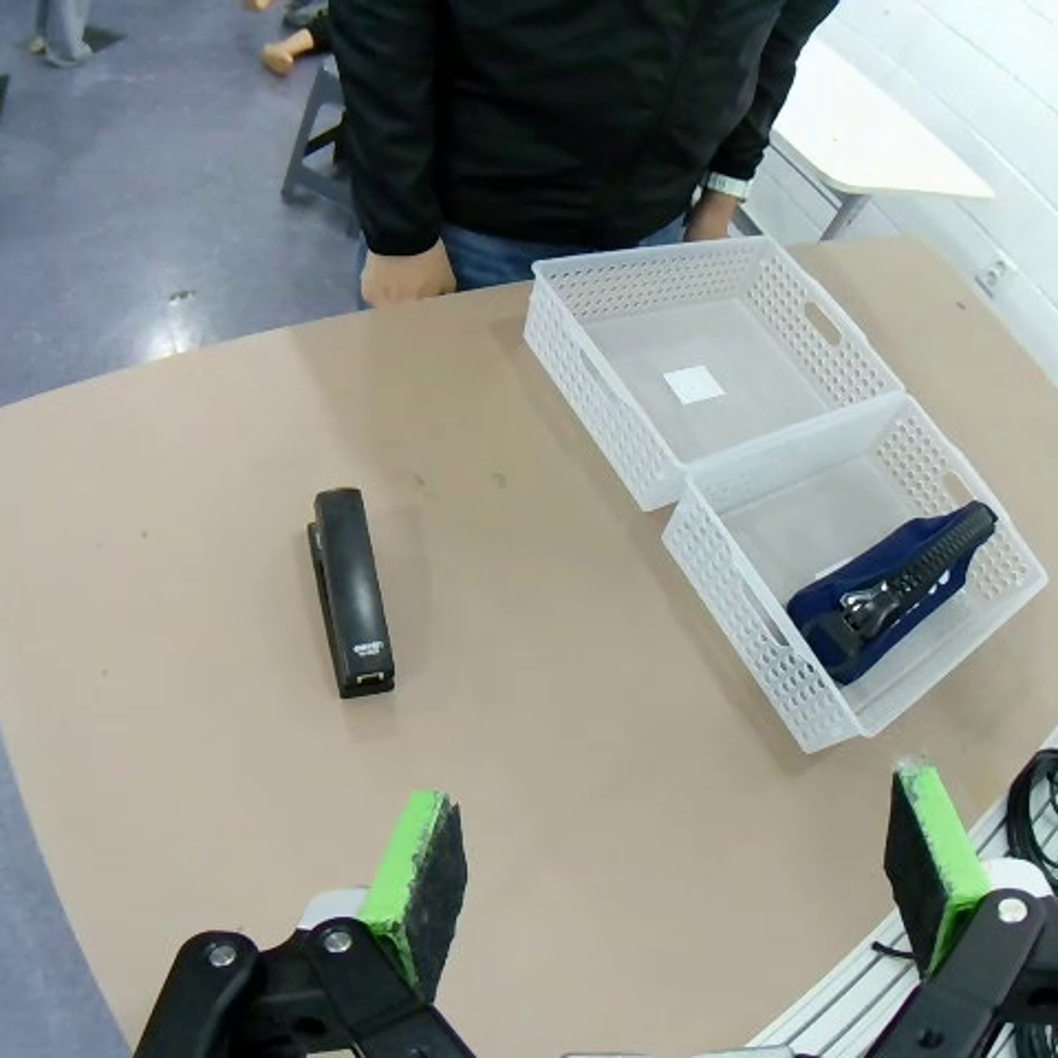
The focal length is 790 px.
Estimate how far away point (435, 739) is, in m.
0.45
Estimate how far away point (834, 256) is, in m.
0.93
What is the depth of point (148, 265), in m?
1.59
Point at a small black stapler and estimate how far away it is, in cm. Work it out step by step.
Pixel: (340, 541)
Endpoints: (329, 490), (368, 693)
Size in pixels = √((368 - 329)² + (693 - 490)²) = 207 px
True size ≈ 11.9 cm
Depth = focal length · true size / size in pixels = 790 · 11.9 / 207 = 45.4 cm
